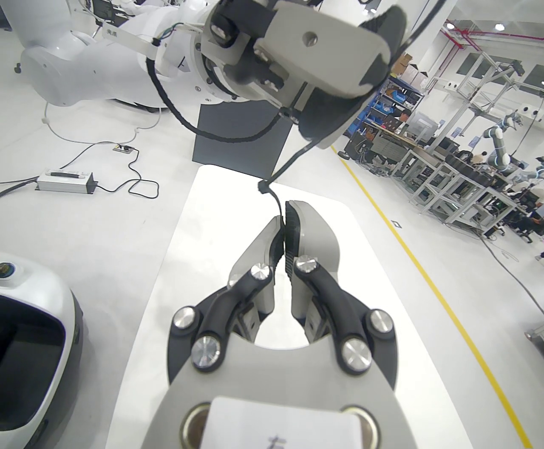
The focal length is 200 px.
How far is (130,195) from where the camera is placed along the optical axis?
4.371 ft

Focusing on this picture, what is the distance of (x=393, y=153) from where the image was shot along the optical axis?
405.9 centimetres

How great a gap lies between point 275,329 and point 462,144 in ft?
17.493

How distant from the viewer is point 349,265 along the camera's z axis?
0.588 meters

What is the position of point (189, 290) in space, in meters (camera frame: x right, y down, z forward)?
(-0.161, 0.136, 0.360)

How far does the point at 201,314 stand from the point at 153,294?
32.9 centimetres

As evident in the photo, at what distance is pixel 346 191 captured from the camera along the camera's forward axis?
111.54 inches

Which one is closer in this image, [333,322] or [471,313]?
[333,322]

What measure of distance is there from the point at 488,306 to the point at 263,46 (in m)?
3.006

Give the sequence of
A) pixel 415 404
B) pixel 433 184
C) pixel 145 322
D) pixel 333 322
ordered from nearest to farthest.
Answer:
pixel 333 322
pixel 145 322
pixel 415 404
pixel 433 184

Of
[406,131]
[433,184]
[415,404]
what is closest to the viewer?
[415,404]

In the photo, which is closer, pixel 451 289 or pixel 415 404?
pixel 415 404

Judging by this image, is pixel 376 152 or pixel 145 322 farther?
pixel 376 152

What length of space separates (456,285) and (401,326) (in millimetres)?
2220

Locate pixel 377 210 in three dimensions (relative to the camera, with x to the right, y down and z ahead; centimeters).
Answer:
(129.1, -5.6, 270.1)

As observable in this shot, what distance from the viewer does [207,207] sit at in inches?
20.91

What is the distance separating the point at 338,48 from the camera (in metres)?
0.071

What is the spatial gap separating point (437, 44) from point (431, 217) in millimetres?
4977

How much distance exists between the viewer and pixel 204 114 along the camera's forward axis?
5.126 ft

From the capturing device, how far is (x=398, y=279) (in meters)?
1.747

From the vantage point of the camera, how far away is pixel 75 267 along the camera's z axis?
2.909ft

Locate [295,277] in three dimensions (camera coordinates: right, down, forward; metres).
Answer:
(0.007, 0.027, 0.089)

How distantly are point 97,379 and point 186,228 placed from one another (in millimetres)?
748
